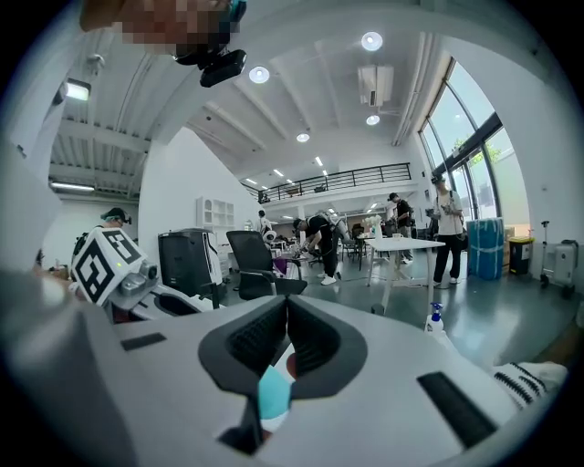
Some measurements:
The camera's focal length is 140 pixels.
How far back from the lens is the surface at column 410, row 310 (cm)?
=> 108.4 cm
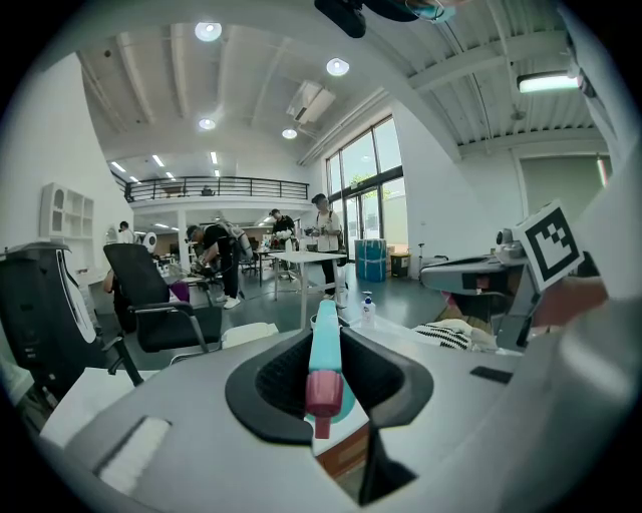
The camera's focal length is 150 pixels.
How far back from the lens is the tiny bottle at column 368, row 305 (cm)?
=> 69.5 cm
